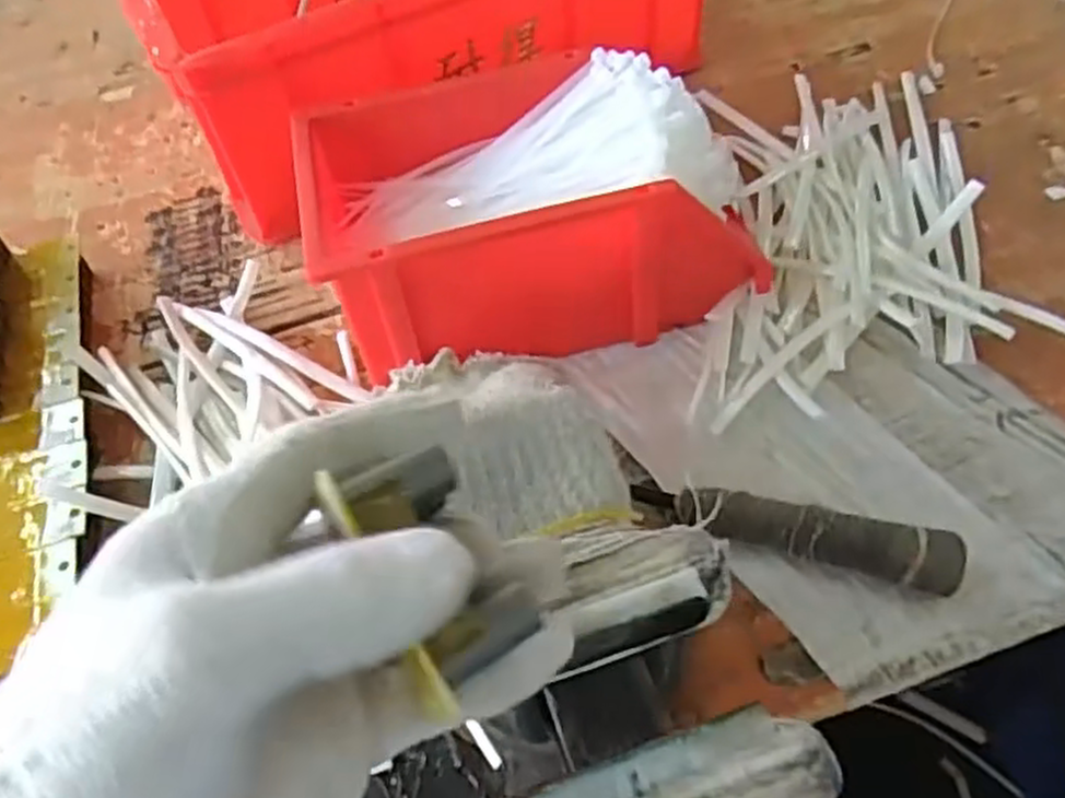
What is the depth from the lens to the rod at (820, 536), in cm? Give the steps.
Opposite edges: (675, 511), (964, 567)
Actual span across the view: about 14.2 cm
Span in pixels = sqrt((964 - 675)^2 + (567 - 511)^2) = 294 px
Focal length: about 860 px
Distance = focal length * actual span / span in pixels = 860 * 14.2 / 294 = 41.5 cm
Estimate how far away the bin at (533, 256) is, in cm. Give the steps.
Opposite edges: (342, 311), (742, 220)
Actual span across the view: about 24.6 cm
Span in pixels = sqrt((742 - 342)^2 + (311 - 220)^2) = 410 px
Distance = focal length * actual span / span in pixels = 860 * 24.6 / 410 = 51.6 cm
